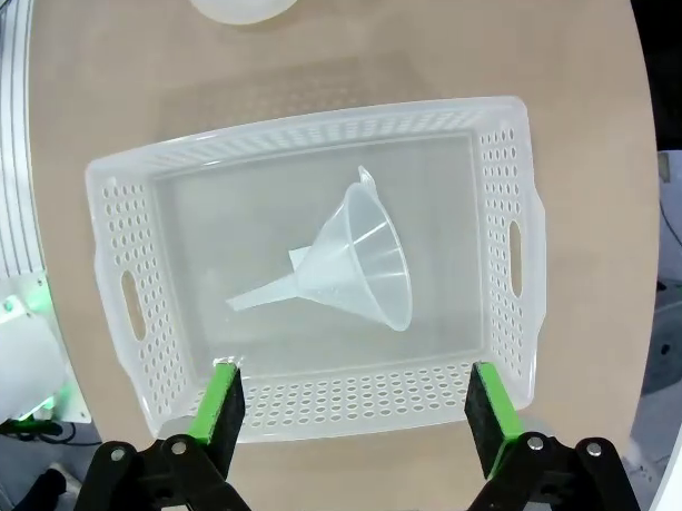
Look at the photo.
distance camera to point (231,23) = 27.8cm
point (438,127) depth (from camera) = 28.0cm
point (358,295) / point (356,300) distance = 0.4cm
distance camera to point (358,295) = 32.0cm
